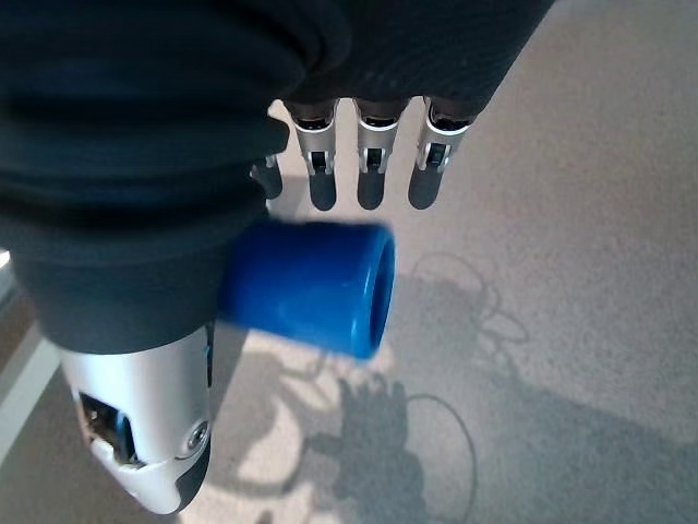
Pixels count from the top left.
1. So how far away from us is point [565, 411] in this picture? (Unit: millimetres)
356 millimetres
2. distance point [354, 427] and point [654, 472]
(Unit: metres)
0.288 metres
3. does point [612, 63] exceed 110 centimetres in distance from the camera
no
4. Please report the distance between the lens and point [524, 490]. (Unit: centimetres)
33.9 centimetres
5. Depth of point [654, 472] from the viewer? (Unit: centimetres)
32.0 centimetres
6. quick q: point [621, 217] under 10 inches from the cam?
no
